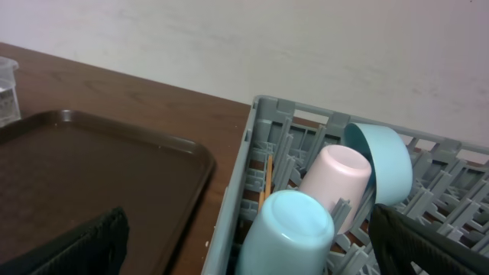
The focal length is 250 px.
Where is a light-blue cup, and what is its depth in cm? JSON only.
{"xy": [289, 237], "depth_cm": 17.0}
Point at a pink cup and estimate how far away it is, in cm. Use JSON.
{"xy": [335, 180], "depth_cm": 25.8}
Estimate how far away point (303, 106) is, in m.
0.407
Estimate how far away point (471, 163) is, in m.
0.427
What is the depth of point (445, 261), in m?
0.061
